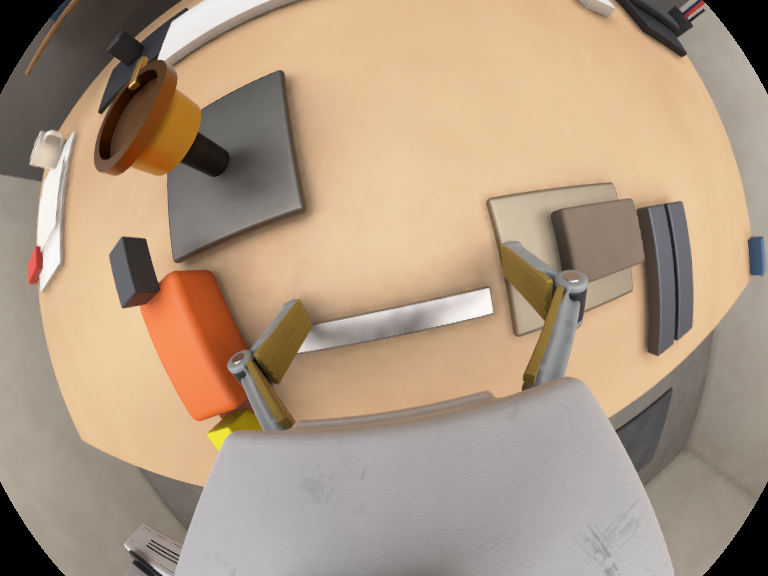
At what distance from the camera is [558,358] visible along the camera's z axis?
0.242ft

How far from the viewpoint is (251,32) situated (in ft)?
0.557

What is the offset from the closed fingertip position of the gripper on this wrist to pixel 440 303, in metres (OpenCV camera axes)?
(0.031, 0.012, 0.008)

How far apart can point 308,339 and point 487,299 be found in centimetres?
13.6

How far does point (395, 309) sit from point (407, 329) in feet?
0.055

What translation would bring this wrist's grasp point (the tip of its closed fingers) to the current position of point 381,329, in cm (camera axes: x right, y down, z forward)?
(-1.1, 3.1, 1.1)

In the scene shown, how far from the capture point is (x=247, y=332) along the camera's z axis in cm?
19.4

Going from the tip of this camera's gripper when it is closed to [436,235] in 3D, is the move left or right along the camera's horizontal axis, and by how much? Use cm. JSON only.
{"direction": "right", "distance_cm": 2.9}

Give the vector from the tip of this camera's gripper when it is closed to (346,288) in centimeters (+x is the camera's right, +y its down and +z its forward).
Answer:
(-3.7, 0.1, 1.6)

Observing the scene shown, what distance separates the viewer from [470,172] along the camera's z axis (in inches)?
7.00

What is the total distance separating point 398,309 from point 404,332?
0.057ft

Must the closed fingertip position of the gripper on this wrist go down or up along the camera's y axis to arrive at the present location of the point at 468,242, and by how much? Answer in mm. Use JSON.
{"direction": "up", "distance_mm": 32}

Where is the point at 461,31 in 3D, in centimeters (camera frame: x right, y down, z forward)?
(8.0, -26.3, 16.4)

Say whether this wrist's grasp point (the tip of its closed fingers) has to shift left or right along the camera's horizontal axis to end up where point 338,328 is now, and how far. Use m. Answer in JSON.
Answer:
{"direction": "left", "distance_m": 0.042}

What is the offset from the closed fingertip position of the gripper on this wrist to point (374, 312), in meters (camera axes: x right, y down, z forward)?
(-0.016, 0.018, 0.011)

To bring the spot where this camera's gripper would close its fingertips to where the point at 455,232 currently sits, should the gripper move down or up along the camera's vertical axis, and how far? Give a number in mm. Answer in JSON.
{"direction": "up", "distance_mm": 40}

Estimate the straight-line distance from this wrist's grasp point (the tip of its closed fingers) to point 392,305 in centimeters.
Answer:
2.1

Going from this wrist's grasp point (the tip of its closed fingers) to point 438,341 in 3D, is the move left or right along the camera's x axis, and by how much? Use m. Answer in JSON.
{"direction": "right", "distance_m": 0.031}

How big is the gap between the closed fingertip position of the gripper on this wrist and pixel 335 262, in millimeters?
51

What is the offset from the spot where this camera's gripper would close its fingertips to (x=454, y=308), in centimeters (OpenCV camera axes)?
(4.1, 1.6, 0.8)
